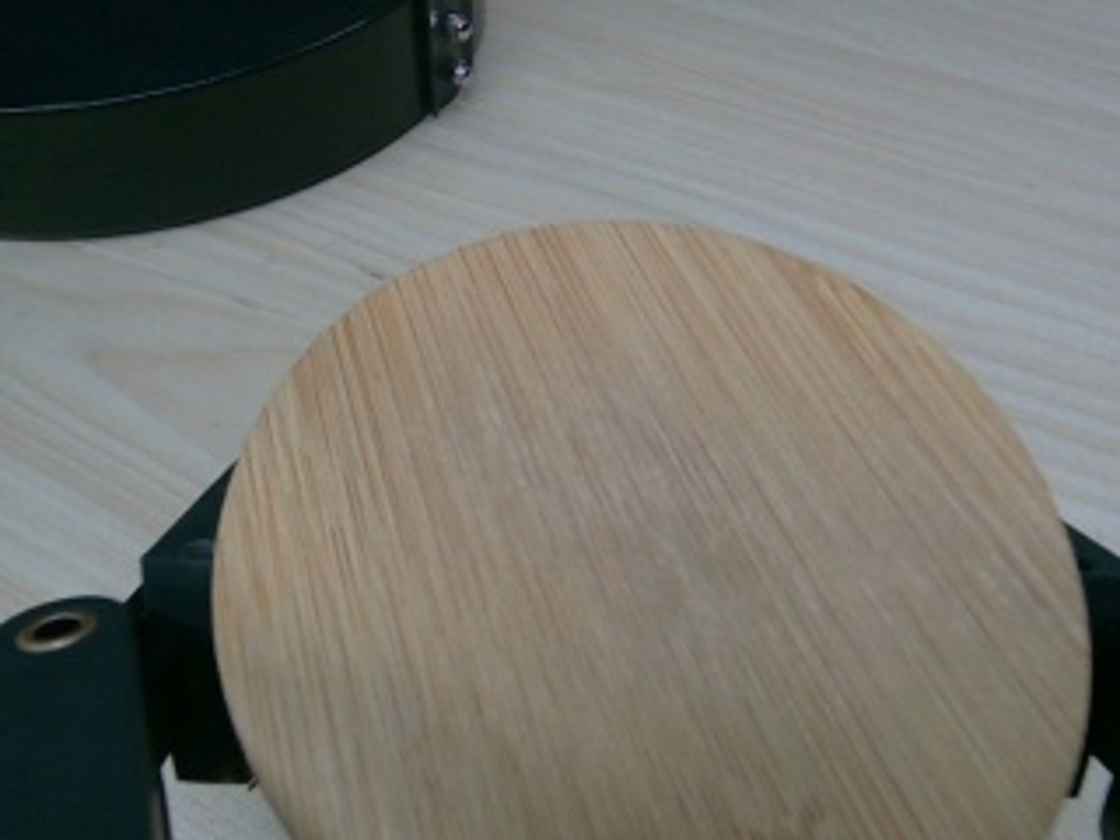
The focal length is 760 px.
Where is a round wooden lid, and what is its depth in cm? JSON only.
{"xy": [649, 526], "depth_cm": 6.8}
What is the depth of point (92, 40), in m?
0.27
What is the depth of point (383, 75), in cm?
22.3
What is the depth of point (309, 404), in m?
0.08
